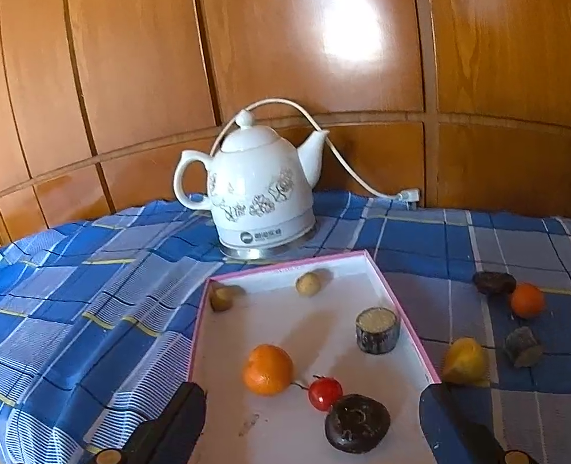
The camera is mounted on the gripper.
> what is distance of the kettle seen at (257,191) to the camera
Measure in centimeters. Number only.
46.2
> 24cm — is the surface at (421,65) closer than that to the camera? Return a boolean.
false
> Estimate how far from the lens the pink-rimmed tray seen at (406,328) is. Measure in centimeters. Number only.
28.2
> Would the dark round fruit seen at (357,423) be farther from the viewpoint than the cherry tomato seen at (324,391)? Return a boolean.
false
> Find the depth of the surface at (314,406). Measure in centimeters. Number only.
24.0
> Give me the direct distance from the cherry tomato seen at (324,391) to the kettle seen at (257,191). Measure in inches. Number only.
11.4
